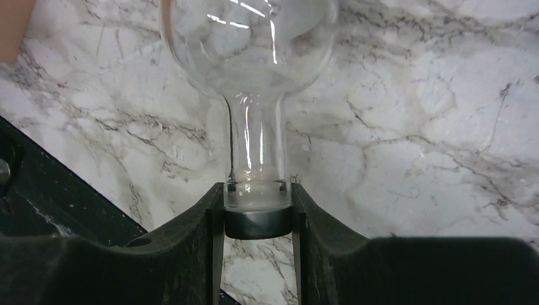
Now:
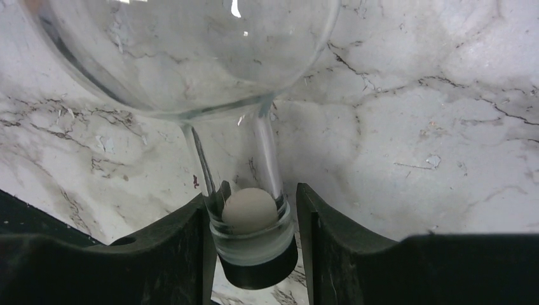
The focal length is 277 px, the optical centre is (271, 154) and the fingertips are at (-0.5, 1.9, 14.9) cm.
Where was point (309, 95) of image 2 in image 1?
[334, 137]
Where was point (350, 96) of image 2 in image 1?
[361, 141]
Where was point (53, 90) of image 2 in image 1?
[153, 109]
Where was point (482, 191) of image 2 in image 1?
[447, 218]
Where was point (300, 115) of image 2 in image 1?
[327, 149]
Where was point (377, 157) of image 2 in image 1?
[376, 185]
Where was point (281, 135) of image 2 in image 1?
[311, 161]
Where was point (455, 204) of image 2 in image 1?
[428, 226]
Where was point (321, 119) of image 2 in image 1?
[340, 154]
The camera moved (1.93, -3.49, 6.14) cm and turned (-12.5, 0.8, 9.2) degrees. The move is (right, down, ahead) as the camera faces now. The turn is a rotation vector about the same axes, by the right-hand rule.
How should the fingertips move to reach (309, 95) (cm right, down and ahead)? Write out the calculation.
Match in image 1: (334, 137)
Lens distortion: small
With the camera's turn undone = (334, 137) rotated by (12.5, -0.8, -9.2) degrees = (324, 65)
Shift in y = 65 - 95 = -30 px
Pixels from centre = 65 - 154 = -89 px
Depth = (focal length · move down - pixels from centre · move ahead) / shift = (277 · (-3.49) - (-89) · 6.14) / (-30) = (-966.73 - (-546.46)) / (-30) = -420.27 / (-30) = 14.0 cm
Right of the camera = (x - centre x) · depth / focal length = (309 - 271) · 14.0 / 277 = 1.9 cm
Down from the camera = (y - centre y) · depth / focal length = (95 - 154) · 14.0 / 277 = -3.0 cm
Offset = (right, down, depth) - fingertips = (1.9, -3.0, 14.0) - (-0.5, 1.9, 14.9) = (2.4, -4.9, -0.9) cm
Would closing now pinch that exact spot? no
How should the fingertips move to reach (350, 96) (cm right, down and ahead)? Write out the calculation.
Match in image 1: (361, 141)
Lens distortion: small
With the camera's turn undone = (361, 141) rotated by (12.5, -0.8, -9.2) degrees = (352, 65)
Shift in y = 65 - 96 = -31 px
Pixels from centre = 65 - 154 = -89 px
Depth = (focal length · move down - pixels from centre · move ahead) / shift = (277 · (-3.49) - (-89) · 6.14) / (-31) = (-966.73 - (-546.46)) / (-31) = -420.27 / (-31) = 13.6 cm
Right of the camera = (x - centre x) · depth / focal length = (350 - 271) · 13.6 / 277 = 3.9 cm
Down from the camera = (y - centre y) · depth / focal length = (96 - 154) · 13.6 / 277 = -2.8 cm
Offset = (right, down, depth) - fingertips = (3.9, -2.8, 13.6) - (-0.5, 1.9, 14.9) = (4.4, -4.7, -1.3) cm
Would closing now pinch that exact spot? no
